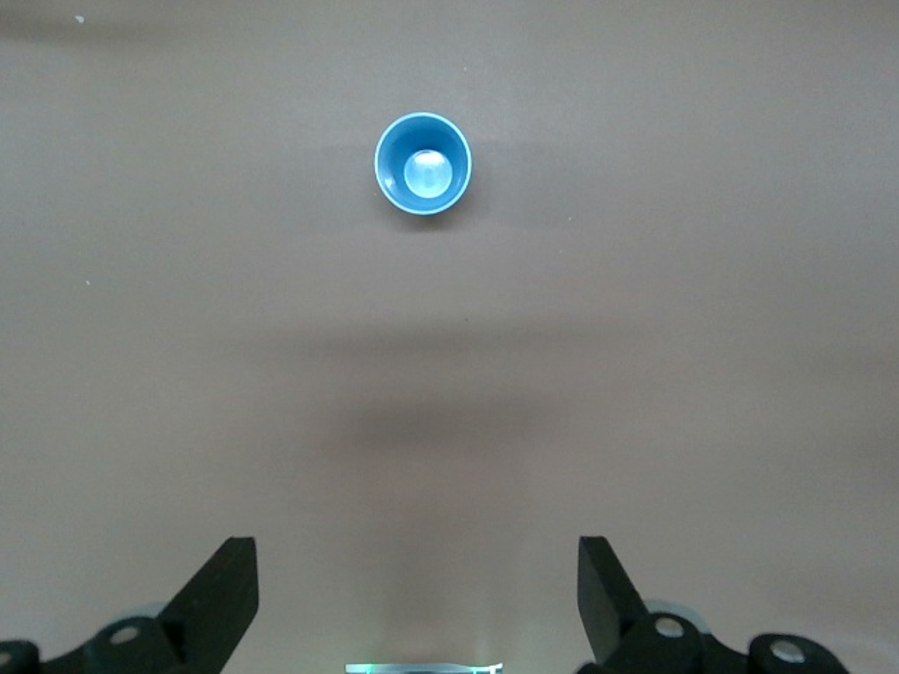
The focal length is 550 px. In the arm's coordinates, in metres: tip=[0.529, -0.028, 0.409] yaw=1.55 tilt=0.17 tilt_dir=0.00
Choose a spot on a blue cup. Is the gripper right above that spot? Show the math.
Blue cup: pixel (423, 155)
Going straight down, the gripper lands at: (441, 298)
Gap right in the picture ≈ -0.014 m
Gap up in the picture ≈ 0.142 m
Picture right, in the arm's axes = (cos(yaw), sin(yaw)) = (cos(1.55), sin(1.55)) = (0.021, 1.000)
Picture up, in the arm's axes = (-sin(yaw), cos(yaw)) = (-1.000, 0.021)
Move = gap right × picture right + gap up × picture up = -0.014 × (0.021, 1.000) + 0.142 × (-1.000, 0.021) = (-0.142, -0.011) m
Target = tip + move = (0.529, -0.028) + (-0.142, -0.011) = (0.387, -0.039) m
Length of the move = √((-0.142)² + (-0.011)²) = 0.142 m
Lined up (within 0.02 m)? 0.142 ≥ 0.02, so no
